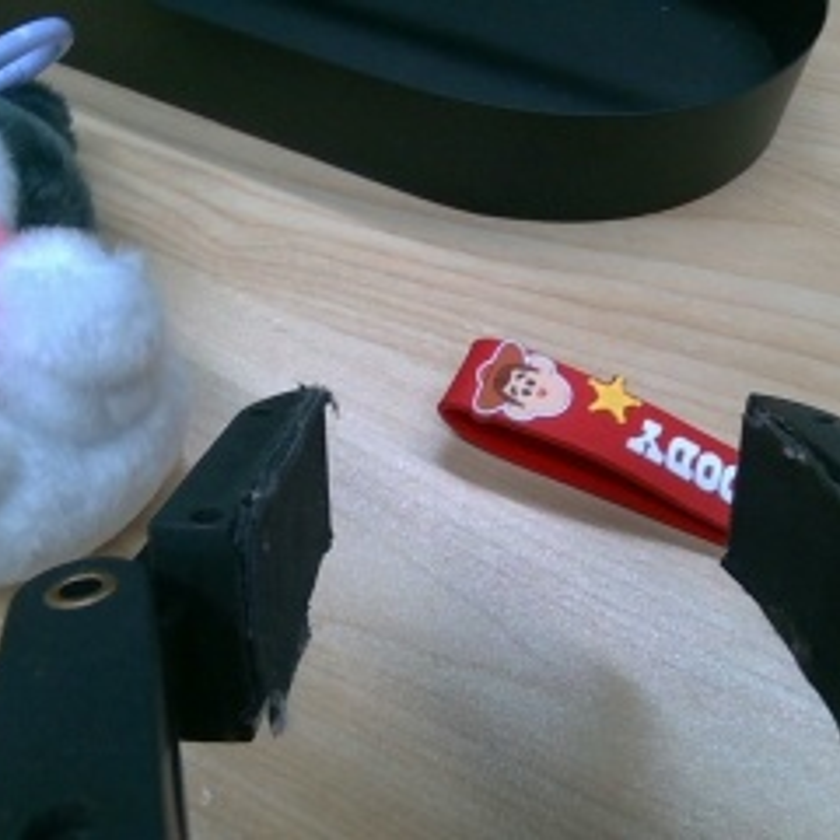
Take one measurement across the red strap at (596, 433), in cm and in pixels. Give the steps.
Physical span ≈ 2.2 cm
Edge pixels: (575, 488), (619, 378)
Span in the image = sqrt((619 - 575)^2 + (488 - 378)^2) = 118 px
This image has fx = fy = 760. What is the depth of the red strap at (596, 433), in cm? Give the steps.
Depth = focal length * physical span / span in the image = 760 * 2.2 / 118 = 14.2 cm
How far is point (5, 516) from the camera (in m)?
0.10
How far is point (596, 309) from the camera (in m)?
0.17
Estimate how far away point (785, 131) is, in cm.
21.7
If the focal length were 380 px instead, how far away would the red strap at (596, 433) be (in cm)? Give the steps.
Depth = focal length * physical span / span in the image = 380 * 2.2 / 118 = 7.1 cm
